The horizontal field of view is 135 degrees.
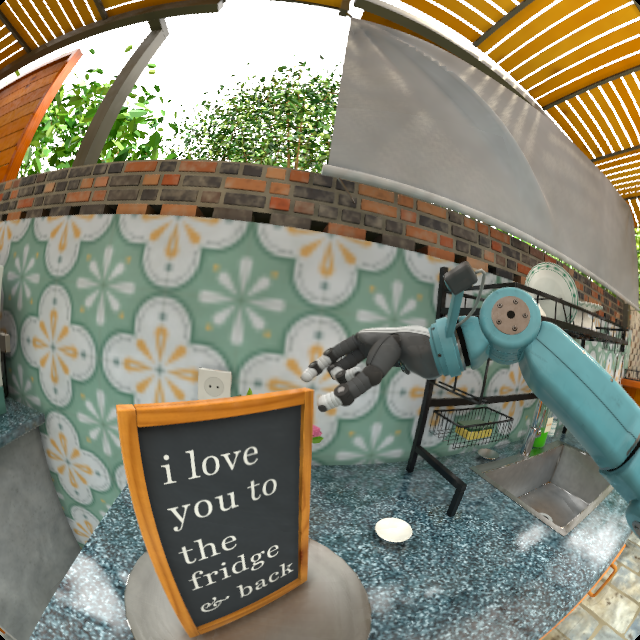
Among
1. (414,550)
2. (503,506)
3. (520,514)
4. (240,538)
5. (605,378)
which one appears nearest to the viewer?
(605,378)

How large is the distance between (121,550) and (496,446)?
1.16 metres

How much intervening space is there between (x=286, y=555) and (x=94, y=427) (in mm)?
679

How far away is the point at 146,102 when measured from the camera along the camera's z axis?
6.585 ft

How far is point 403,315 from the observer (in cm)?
70.3

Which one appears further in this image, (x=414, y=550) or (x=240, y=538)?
(x=414, y=550)

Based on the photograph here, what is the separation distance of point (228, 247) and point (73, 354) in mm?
553

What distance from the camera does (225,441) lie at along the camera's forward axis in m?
0.22

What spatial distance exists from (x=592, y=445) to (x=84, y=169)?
1.21m

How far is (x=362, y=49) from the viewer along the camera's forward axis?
1.655 ft

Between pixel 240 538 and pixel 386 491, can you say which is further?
pixel 386 491

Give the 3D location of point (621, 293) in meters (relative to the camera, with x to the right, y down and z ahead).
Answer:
(1.669, -0.147, 0.815)

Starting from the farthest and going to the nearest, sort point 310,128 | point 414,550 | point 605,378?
point 310,128 → point 414,550 → point 605,378

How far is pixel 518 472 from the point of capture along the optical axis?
26.25 inches

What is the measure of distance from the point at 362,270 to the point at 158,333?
1.771 ft

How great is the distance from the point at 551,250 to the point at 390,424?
76.0cm

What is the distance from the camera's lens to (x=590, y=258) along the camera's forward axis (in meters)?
0.71

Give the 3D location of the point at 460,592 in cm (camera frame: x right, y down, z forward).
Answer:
(22.8, 44.2, 23.3)

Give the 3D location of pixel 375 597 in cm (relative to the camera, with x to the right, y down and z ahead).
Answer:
(8.5, 42.4, 25.1)

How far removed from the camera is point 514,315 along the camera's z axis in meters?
0.21

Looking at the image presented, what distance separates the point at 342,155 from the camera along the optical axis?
19.75 inches

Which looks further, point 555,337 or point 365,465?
point 365,465

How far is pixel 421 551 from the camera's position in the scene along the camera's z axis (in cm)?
35.1
